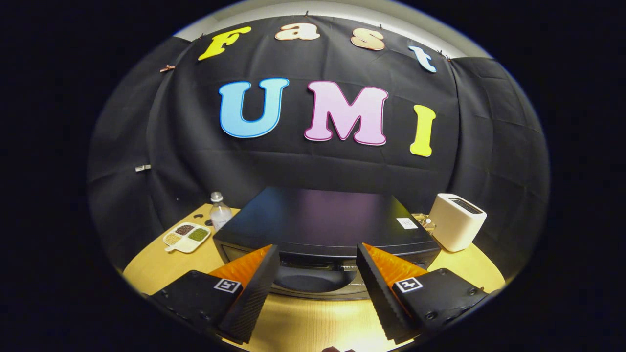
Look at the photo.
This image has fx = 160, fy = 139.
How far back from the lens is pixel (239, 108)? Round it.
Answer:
0.57 m
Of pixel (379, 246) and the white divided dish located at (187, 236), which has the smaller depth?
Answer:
Pixel (379, 246)
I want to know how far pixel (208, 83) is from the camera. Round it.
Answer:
0.50 m
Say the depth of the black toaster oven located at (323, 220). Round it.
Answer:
0.24 m
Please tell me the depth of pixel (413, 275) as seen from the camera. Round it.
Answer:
0.07 m
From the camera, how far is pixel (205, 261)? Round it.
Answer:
0.29 m
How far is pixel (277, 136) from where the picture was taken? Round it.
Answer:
0.64 m
